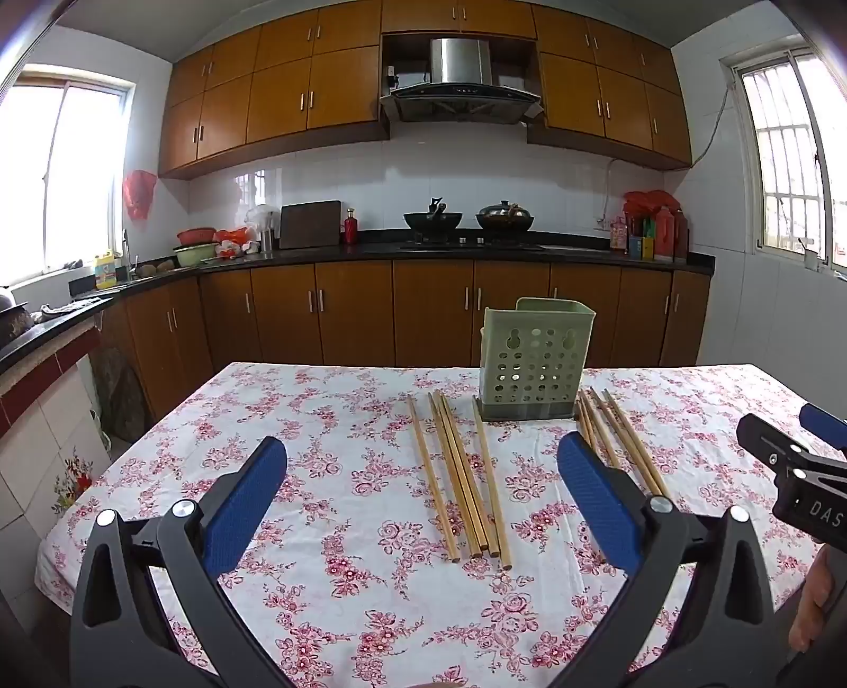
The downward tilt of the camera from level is 20°.
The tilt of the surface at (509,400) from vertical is 2°.
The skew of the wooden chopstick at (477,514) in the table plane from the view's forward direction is 7°.
